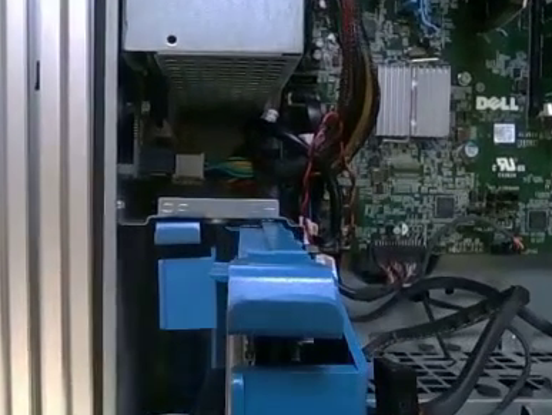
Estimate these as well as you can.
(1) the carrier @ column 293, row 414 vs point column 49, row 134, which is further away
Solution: point column 49, row 134
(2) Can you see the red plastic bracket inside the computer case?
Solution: The plastic bracket inside the case is blue, not red.
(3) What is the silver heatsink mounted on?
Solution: The green circuit board
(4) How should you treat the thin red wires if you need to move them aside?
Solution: Move them gently and avoid pulling on them, so they don't come loose or break.
